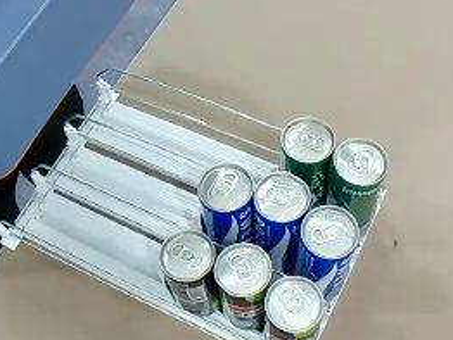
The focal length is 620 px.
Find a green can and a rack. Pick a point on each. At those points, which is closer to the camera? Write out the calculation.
Green can: at (358, 166), depth ≈ 55.0 cm
Rack: at (101, 213), depth ≈ 72.7 cm
Compare the depths: 55.0 < 72.7
Closer: green can
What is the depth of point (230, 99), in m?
0.77
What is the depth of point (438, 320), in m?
0.62
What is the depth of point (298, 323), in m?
0.52
